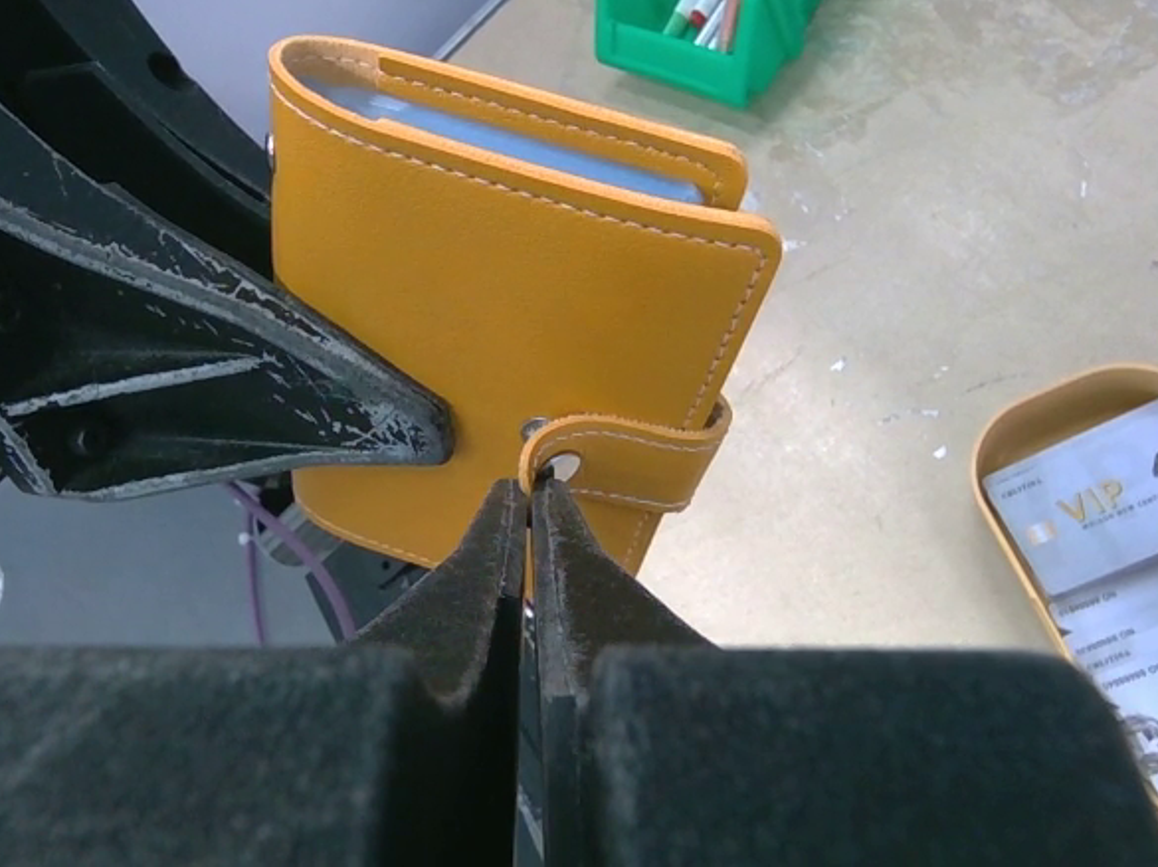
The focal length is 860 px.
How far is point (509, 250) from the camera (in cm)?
12.5
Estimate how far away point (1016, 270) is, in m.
0.446
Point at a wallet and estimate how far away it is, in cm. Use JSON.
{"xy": [549, 284], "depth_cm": 12.7}
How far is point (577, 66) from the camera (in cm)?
62.5
